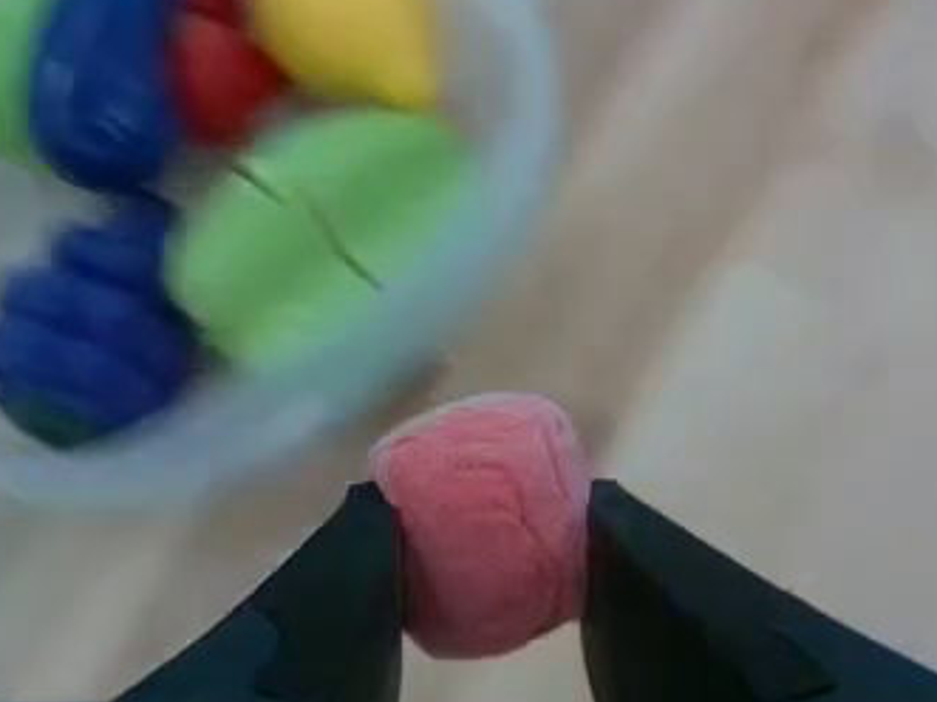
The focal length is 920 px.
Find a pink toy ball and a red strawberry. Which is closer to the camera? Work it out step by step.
Pink toy ball: at (482, 471), depth: about 9.9 cm
Red strawberry: at (230, 83), depth: about 23.2 cm
Depths: 9.9 < 23.2
Closer to the camera: pink toy ball
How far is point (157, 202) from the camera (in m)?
0.218
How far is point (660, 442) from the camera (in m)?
0.213
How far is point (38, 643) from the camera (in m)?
0.228
